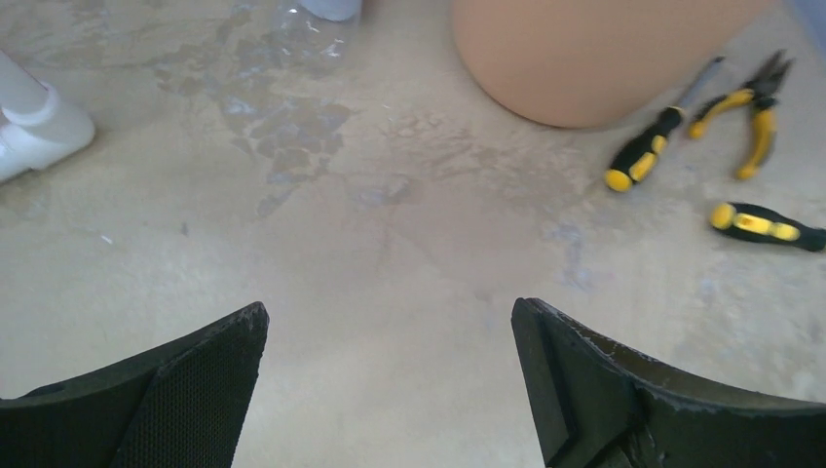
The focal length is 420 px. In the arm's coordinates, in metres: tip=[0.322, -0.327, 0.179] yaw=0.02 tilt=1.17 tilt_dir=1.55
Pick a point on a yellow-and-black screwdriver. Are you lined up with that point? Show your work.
Yellow-and-black screwdriver: at (744, 221)
Spot straight below the gripper: (386, 343)
Gap right in the image ≈ 0.285 m
Gap up in the image ≈ 0.095 m
Image right, in the arm's axes = (cos(yaw), sin(yaw)) = (cos(0.02), sin(0.02)) = (1.000, 0.020)
Image up, in the arm's axes = (-sin(yaw), cos(yaw)) = (-0.020, 1.000)
Move = gap right · image right + gap up · image up = 0.285 · (1.000, 0.020) + 0.095 · (-0.020, 1.000) = (0.283, 0.101) m
Goal = tip + move = (0.322, -0.327) + (0.283, 0.101) = (0.605, -0.226) m
Distance to move = √(0.283² + 0.101²) = 0.300 m
Lined up (within 0.02 m)? 0.300 ≥ 0.02, so no
